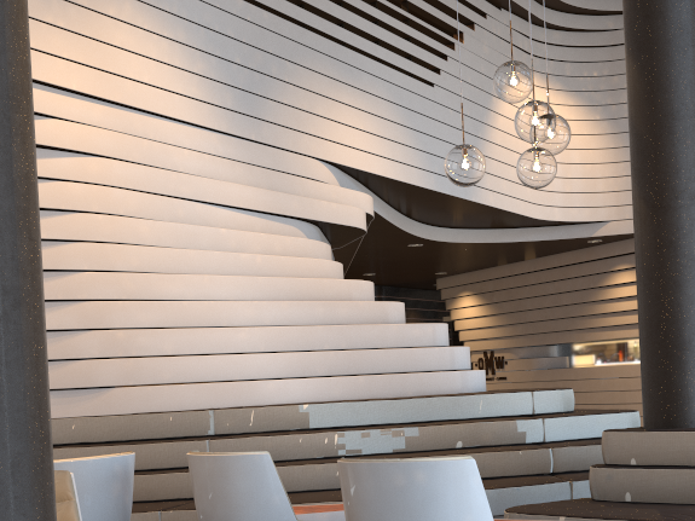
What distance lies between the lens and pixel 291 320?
741 cm

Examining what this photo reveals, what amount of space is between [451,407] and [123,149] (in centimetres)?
271

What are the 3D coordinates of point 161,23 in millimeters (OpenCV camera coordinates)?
(-1236, -1567, 7501)

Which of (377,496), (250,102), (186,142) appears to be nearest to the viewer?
(377,496)

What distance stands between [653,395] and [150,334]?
319cm

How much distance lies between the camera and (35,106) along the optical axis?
21.4ft

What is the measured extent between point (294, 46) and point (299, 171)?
992 mm

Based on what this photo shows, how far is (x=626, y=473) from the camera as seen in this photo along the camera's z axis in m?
5.17

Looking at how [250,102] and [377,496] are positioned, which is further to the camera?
[250,102]

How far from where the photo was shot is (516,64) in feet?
14.5

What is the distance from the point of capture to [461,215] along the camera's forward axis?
12.4 metres

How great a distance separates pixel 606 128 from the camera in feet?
43.9

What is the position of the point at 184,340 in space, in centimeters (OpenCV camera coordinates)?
(-105, 52, 692)

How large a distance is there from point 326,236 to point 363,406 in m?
2.96

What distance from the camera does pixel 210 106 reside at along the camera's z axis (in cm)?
785

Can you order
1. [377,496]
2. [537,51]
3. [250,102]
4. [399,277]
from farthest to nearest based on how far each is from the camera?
[399,277] → [537,51] → [250,102] → [377,496]

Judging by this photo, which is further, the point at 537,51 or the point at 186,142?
the point at 537,51

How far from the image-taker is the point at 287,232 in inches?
331

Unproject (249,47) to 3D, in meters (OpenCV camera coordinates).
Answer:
(-0.72, -1.57, 8.31)

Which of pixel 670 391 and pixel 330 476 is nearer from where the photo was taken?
pixel 670 391

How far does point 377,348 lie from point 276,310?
0.88 metres

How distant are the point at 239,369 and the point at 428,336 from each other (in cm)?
149

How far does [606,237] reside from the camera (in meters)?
13.5
